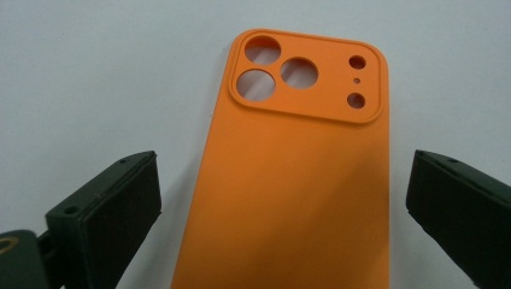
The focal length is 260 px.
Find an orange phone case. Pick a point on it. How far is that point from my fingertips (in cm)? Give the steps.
Where the fingertips would meet: at (278, 161), depth ≈ 11.4 cm
Orange phone case: at (286, 230), depth ≈ 9.6 cm
Ahead = object depth - fingertip depth = 9.6 - 11.4 = -1.8 cm
Right of the fingertips ≈ 0.2 cm
Down from the fingertips ≈ 2.4 cm
Distance = sqrt(ahead^2 + right^2 + down^2) = sqrt((-1.8)^2 + 0.2^2 + 2.4^2) = 3.0 cm
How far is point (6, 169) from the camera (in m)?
0.116
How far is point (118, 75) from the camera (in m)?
0.133
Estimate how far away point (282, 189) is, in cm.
10.1
